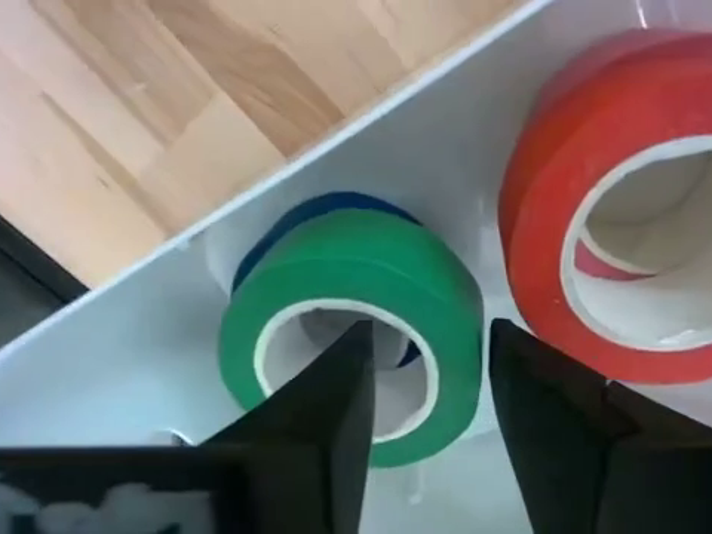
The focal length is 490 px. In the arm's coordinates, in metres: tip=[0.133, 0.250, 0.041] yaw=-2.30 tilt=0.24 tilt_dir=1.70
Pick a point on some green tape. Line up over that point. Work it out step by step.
Green tape: pixel (352, 260)
Going straight down, the gripper lands at: (443, 346)
Offset right in the picture ≈ -0.019 m
Offset up in the picture ≈ 0.022 m
Picture right, in the arm's axes = (cos(yaw), sin(yaw)) = (cos(-2.30), sin(-2.30)) = (-0.666, -0.746)
Picture up, in the arm's axes = (-sin(yaw), cos(yaw)) = (0.746, -0.666)
Move = offset right × picture right + offset up × picture up = -0.019 × (-0.666, -0.746) + 0.022 × (0.746, -0.666) = (0.029, 0.000) m
Goal = tip + move = (0.133, 0.250) + (0.029, 0.000) = (0.162, 0.250) m
Length of the move = √(0.029² + 0.000²) = 0.029 m
Lined up already (within 0.02 m)? 0.029 ≥ 0.02, so no
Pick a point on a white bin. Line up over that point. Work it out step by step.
White bin: pixel (103, 371)
Going straight down, the gripper lands at: (443, 346)
Offset right in the picture ≈ -0.081 m
Offset up in the picture ≈ -0.010 m
Picture right, in the arm's axes = (cos(yaw), sin(yaw)) = (cos(-2.30), sin(-2.30)) = (-0.666, -0.746)
Picture up, in the arm's axes = (-sin(yaw), cos(yaw)) = (0.746, -0.666)
Move = offset right × picture right + offset up × picture up = -0.081 × (-0.666, -0.746) + (-0.010) × (0.746, -0.666) = (0.046, 0.067) m
Goal = tip + move = (0.133, 0.250) + (0.046, 0.067) = (0.179, 0.317) m
Length of the move = √(0.046² + 0.067²) = 0.081 m
Lined up already (within 0.02 m)? 0.081 ≥ 0.02, so no
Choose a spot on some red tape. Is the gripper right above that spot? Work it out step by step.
Red tape: pixel (674, 200)
Going straight down, the gripper lands at: (443, 346)
Offset right in the picture ≈ 0.057 m
Offset up in the picture ≈ 0.020 m
Picture right, in the arm's axes = (cos(yaw), sin(yaw)) = (cos(-2.30), sin(-2.30)) = (-0.666, -0.746)
Picture up, in the arm's axes = (-sin(yaw), cos(yaw)) = (0.746, -0.666)
Move = offset right × picture right + offset up × picture up = 0.057 × (-0.666, -0.746) + 0.020 × (0.746, -0.666) = (-0.023, -0.056) m
Goal = tip + move = (0.133, 0.250) + (-0.023, -0.056) = (0.110, 0.194) m
Length of the move = √((-0.023)² + (-0.056)²) = 0.061 m
Lined up (within 0.02 m)? 0.061 ≥ 0.02, so no
